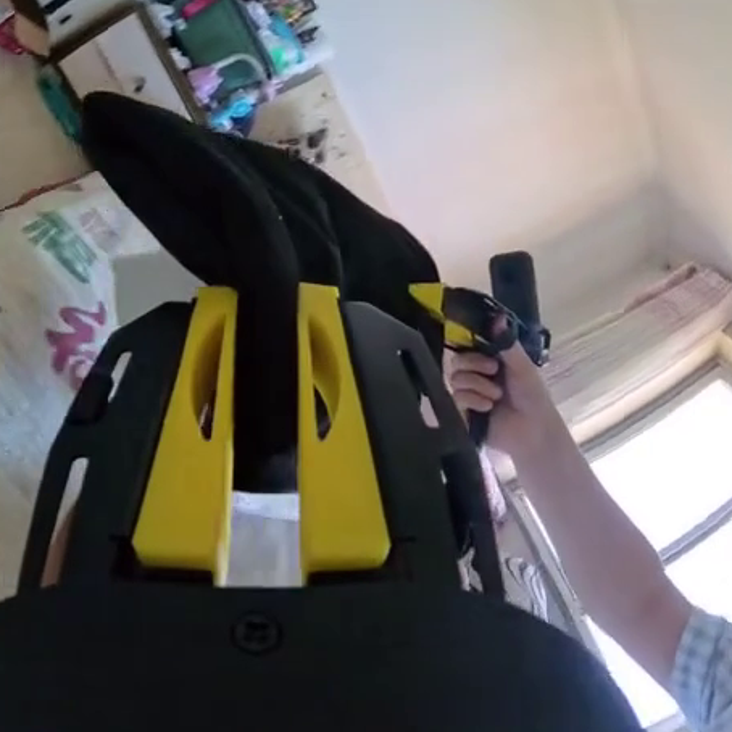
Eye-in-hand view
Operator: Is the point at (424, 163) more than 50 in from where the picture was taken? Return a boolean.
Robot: True
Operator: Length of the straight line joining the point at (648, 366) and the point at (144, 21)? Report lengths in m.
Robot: ~4.029 m
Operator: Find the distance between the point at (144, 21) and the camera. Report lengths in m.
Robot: Maybe 1.657 m.
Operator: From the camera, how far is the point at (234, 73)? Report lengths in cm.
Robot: Estimated at 206.4 cm.
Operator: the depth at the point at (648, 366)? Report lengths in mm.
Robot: I'd say 3174 mm.
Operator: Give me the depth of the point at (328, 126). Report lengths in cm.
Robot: I'd estimate 258.3 cm.
